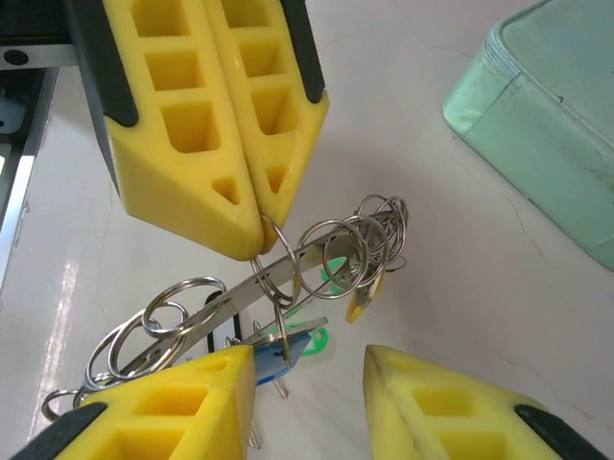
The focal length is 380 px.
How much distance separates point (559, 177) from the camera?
13.02 inches

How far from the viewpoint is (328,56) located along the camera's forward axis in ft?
1.33

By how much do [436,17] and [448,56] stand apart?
0.251ft

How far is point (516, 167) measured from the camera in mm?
355

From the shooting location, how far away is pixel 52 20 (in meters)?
0.10

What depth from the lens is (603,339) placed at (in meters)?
0.31

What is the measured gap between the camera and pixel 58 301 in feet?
0.78

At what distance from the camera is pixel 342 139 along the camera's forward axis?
353mm

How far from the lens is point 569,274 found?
0.34m

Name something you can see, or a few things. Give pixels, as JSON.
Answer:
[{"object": "yellow tag", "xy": [364, 302]}, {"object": "blue tag", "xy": [283, 350]}, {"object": "green tag", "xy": [329, 271]}, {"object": "keyring", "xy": [289, 264]}]

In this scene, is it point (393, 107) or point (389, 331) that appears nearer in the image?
point (389, 331)

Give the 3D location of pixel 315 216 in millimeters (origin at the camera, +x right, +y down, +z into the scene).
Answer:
(8, -11, 307)

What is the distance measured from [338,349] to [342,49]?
32.5 cm

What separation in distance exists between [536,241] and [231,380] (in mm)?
356

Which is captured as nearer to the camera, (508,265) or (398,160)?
(508,265)

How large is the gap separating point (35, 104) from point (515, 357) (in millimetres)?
427

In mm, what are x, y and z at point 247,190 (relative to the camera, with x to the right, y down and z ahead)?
(-12, -8, 80)

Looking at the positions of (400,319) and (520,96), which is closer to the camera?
(400,319)
